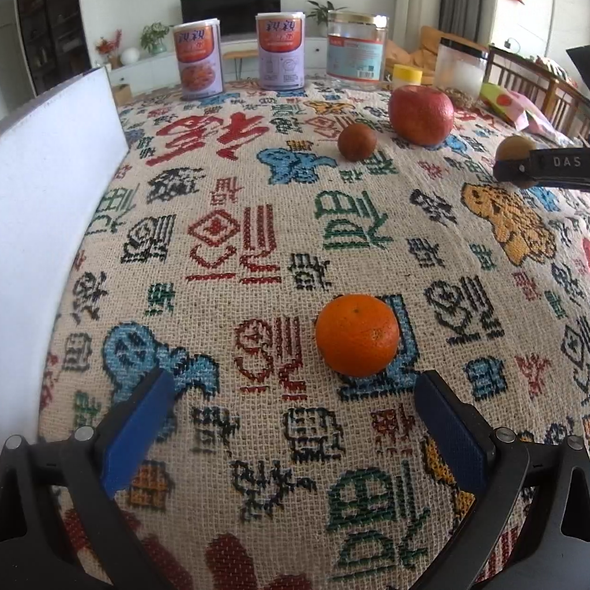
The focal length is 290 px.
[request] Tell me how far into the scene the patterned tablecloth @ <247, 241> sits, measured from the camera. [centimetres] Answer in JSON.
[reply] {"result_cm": 15.9}
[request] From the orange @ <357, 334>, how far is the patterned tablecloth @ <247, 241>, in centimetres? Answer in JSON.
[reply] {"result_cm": 8.7}
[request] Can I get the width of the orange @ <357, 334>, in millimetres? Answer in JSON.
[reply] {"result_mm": 32}
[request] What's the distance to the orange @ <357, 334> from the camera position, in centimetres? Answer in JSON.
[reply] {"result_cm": 9.9}
